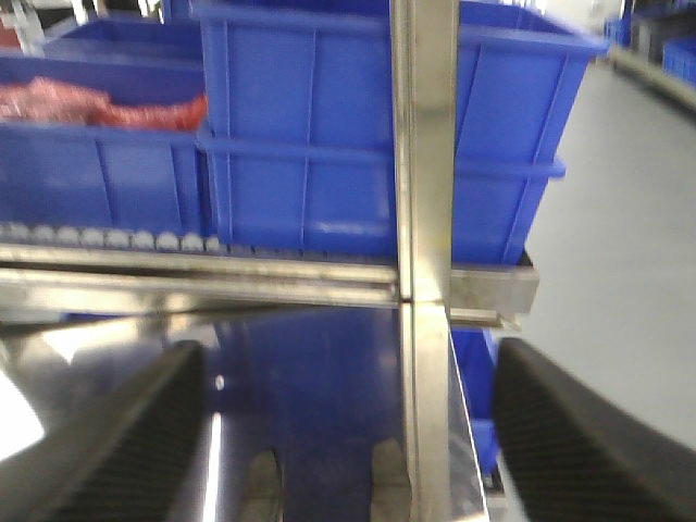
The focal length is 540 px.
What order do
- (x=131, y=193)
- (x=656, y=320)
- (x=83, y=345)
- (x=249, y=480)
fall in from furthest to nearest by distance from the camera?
1. (x=656, y=320)
2. (x=131, y=193)
3. (x=83, y=345)
4. (x=249, y=480)

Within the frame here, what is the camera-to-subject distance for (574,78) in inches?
25.55

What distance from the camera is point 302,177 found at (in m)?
0.704

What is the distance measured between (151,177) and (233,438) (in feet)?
1.266

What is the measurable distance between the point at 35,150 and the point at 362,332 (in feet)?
1.637

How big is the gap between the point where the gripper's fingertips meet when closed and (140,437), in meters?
0.046

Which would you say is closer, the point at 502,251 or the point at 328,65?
the point at 328,65

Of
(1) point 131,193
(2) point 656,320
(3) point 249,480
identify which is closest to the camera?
(3) point 249,480

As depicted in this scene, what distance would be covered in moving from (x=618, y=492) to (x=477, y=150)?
0.659 meters

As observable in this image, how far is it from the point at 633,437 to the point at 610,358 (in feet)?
6.434

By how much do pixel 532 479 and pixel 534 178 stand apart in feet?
2.194

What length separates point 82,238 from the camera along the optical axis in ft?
2.583

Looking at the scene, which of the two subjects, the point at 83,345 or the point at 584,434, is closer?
the point at 584,434

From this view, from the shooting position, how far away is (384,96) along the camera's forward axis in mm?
644

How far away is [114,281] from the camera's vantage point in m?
0.710

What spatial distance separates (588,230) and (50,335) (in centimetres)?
233.2

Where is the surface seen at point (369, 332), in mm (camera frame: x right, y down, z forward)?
(26, 106, 656)

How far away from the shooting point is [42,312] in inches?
28.38

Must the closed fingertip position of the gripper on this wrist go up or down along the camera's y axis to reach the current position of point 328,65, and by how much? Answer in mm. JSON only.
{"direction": "up", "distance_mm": 238}

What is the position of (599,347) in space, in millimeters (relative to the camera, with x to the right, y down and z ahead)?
(864, 351, 1863)

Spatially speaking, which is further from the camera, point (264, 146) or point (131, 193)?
point (131, 193)

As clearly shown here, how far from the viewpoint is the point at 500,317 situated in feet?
2.693

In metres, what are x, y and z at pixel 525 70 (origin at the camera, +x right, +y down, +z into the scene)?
(0.211, -0.208, 0.642)

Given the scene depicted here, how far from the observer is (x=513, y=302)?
780 millimetres

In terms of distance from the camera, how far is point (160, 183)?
0.745 meters

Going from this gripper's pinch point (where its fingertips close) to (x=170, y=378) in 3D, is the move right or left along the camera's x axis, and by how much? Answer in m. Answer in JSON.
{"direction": "left", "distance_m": 0.033}

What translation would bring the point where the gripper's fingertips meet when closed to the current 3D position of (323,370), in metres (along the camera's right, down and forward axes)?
(-0.027, 0.110, 0.483)
